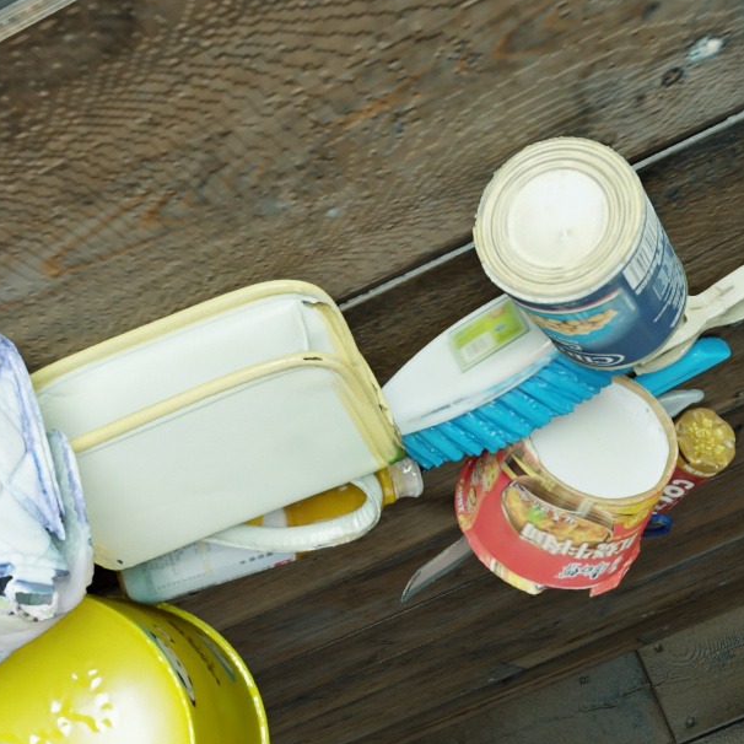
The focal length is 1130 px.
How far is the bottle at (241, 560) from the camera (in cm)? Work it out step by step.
Endpoints: (127, 597), (421, 481)
True span ≈ 19.3 cm
Span in the image = √((421 - 127)² + (597 - 481)²) = 316 px
Distance = focal length · true span / span in the image = 1130 · 19.3 / 316 = 69.0 cm
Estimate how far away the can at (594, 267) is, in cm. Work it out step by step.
Endpoints: (498, 168), (668, 339)
True span ≈ 11.1 cm
Span in the image = √((668 - 498)² + (339 - 168)²) = 241 px
Distance = focal length · true span / span in the image = 1130 · 11.1 / 241 = 52.0 cm
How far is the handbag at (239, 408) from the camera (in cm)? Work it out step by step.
Endpoints: (79, 477), (370, 367)
True span ≈ 15.3 cm
Span in the image = √((370 - 79)² + (477 - 367)²) = 311 px
Distance = focal length · true span / span in the image = 1130 · 15.3 / 311 = 55.6 cm
